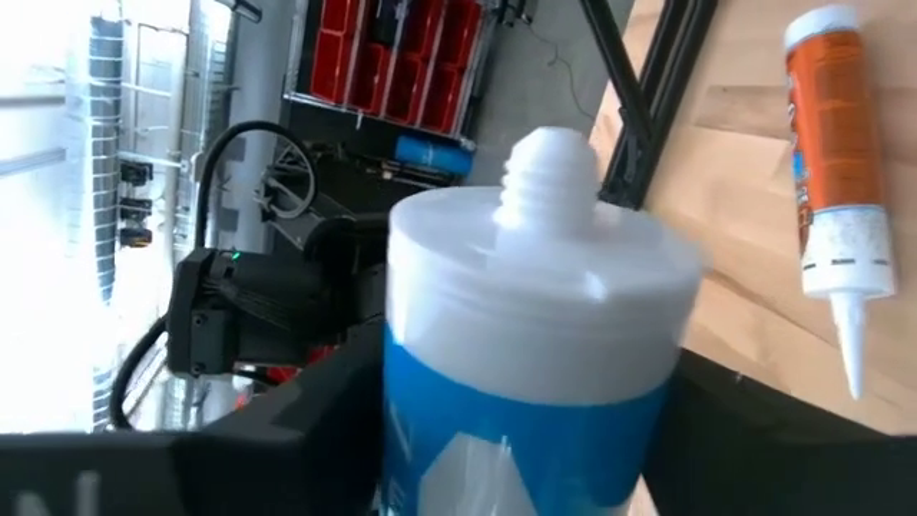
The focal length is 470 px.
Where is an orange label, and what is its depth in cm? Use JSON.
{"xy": [833, 119], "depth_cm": 32.6}
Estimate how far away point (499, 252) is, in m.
0.062
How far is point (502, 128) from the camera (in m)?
3.768
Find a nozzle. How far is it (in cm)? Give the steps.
Position in the image: (848, 301)
Edge pixels: (847, 291), (847, 379)
Apparent span = 379 − 291 = 88 px
Physical span ≈ 6.0 cm
Distance = focal length × physical span / apparent span = 470 × 6.0 / 88 = 32.0 cm
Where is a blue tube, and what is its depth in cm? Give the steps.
Position in the image: (421, 152)
Edge pixels: (396, 147), (471, 164)
Apparent span = √((471 − 396)² + (164 − 147)²) = 77 px
Physical span ≈ 69.9 cm
Distance = focal length × physical span / apparent span = 470 × 69.9 / 77 = 426.7 cm
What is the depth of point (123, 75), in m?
3.424
